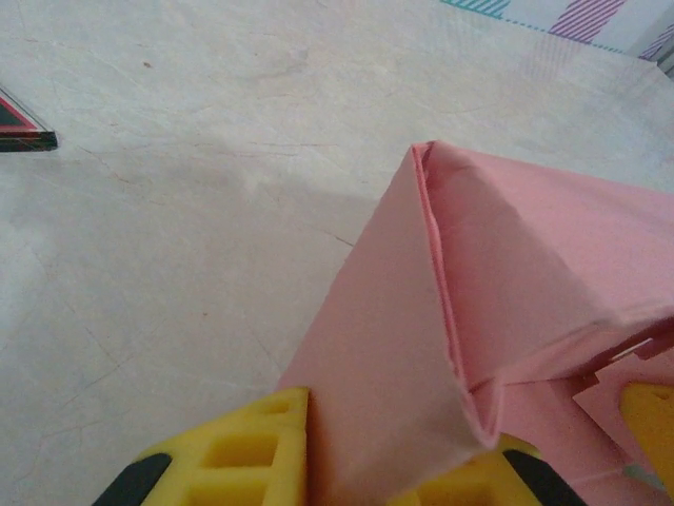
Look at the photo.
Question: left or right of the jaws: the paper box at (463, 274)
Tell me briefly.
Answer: To center on the paper box at (463, 274), the arm must translate right.

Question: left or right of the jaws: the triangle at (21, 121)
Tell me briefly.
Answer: To center on the triangle at (21, 121), the arm must translate left.

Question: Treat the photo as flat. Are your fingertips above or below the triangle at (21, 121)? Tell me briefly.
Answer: The fingertips appear below the triangle at (21, 121) in the photo.

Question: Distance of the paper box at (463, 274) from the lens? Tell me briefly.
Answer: The depth of the paper box at (463, 274) is 7.4 cm.

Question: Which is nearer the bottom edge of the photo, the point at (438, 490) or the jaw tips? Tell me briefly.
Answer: The point at (438, 490) is closer to the bottom edge than the jaw tips.

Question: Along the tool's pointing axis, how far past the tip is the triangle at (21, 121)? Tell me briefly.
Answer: Looking down the gripper's axis, the fingertips are behind the triangle at (21, 121) by 8.3 cm.

